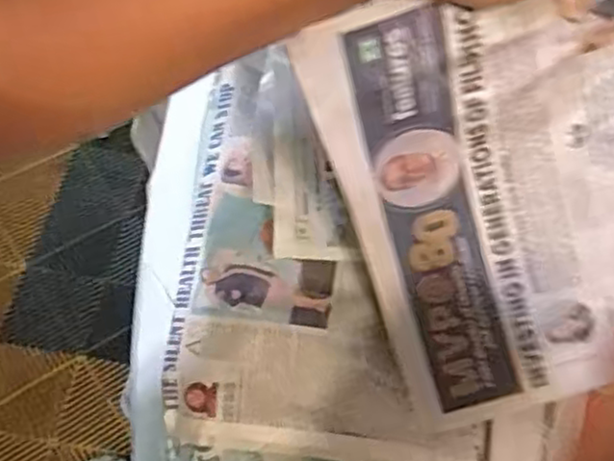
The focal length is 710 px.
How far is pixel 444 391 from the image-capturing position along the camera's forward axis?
516 mm

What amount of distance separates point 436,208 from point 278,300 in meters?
0.136

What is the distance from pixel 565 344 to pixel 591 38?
0.693 feet

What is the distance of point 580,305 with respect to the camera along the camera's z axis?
1.661ft

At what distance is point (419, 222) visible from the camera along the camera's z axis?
1.628 feet

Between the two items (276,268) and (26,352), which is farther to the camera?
(26,352)

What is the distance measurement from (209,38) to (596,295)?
0.326 metres

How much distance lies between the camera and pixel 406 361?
0.519 meters

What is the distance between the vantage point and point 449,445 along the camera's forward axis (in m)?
0.510

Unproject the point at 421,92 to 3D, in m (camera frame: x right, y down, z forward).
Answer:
(0.068, -0.083, 0.428)

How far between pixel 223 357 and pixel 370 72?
24.1cm

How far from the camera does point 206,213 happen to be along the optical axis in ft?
1.904

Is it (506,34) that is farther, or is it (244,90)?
(244,90)

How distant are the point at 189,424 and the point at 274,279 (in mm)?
124

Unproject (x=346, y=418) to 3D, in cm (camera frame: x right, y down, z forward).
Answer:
(2.8, 13.4, 51.7)

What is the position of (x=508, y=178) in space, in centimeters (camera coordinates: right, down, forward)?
(13.5, -3.5, 48.2)

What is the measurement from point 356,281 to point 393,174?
115 mm

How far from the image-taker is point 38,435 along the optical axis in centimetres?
149.0

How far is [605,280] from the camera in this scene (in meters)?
0.502

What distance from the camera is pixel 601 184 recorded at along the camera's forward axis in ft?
1.585

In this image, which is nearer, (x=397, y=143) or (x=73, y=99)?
(x=73, y=99)

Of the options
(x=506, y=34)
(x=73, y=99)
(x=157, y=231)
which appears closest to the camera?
(x=73, y=99)

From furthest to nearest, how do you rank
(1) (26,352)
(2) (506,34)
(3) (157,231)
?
(1) (26,352), (3) (157,231), (2) (506,34)
